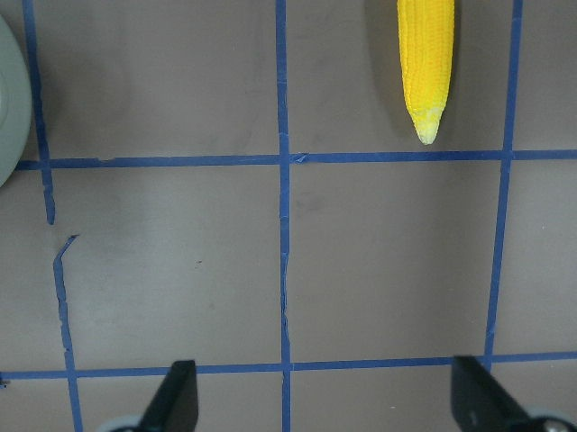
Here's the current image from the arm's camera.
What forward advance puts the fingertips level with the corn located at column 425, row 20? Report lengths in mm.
Approximately 235mm
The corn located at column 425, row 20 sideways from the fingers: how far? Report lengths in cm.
11cm right
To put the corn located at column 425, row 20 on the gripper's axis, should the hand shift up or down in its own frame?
Up
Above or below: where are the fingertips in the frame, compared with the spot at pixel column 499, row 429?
Above
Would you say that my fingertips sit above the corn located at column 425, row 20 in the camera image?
No
